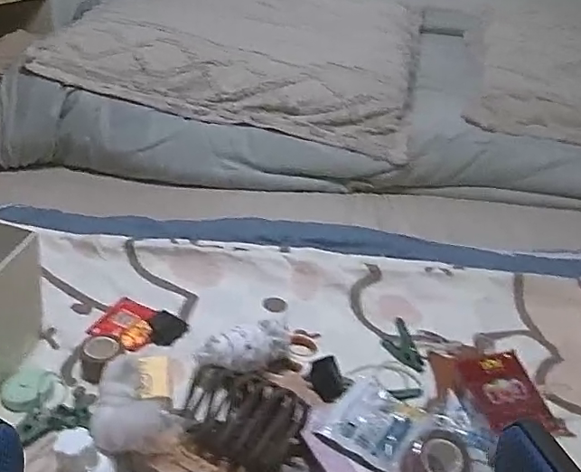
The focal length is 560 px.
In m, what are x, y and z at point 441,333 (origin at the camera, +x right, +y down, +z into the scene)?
(0.146, 0.092, 0.520)

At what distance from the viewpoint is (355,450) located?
0.37 m

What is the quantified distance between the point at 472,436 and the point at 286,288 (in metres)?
0.26

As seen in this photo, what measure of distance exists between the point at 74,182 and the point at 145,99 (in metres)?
0.18

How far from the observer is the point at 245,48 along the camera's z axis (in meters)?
0.95

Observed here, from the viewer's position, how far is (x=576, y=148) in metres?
0.85

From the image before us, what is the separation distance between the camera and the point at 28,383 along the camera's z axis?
0.42 metres

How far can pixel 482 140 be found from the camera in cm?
87.4

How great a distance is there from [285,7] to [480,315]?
2.511ft

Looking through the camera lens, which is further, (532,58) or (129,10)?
(129,10)

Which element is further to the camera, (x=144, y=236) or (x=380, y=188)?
(x=380, y=188)

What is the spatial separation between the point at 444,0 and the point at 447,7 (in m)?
0.02

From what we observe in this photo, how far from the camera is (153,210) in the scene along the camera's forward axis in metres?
0.80

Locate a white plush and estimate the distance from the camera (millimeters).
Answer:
(127,412), 351 millimeters

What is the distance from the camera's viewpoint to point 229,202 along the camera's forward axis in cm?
83.4

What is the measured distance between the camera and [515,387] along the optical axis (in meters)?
0.39

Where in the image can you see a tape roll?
(438, 468)

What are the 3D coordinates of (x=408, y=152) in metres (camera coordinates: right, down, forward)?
(0.190, -0.135, 0.878)
